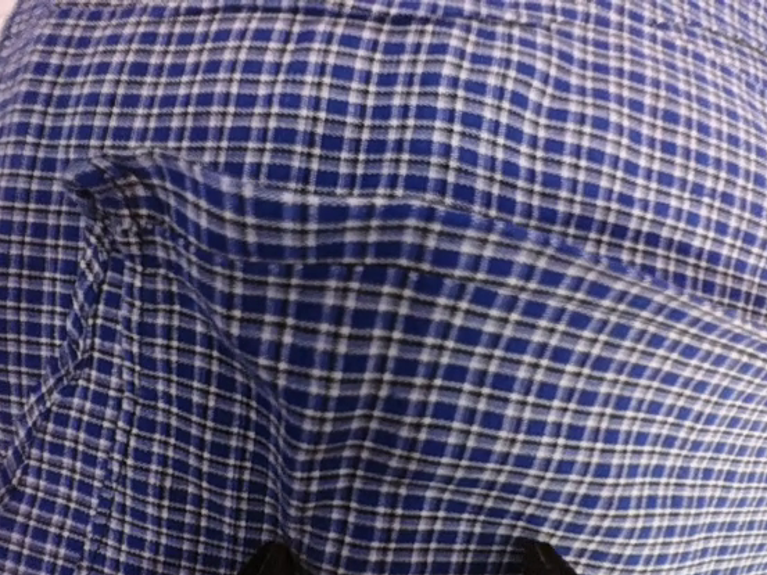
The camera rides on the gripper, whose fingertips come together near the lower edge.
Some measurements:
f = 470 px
the checked cloth at (411,347) from fingertips, gripper axes	0.0 in to the right; 1.8 in up; 0.5 in forward
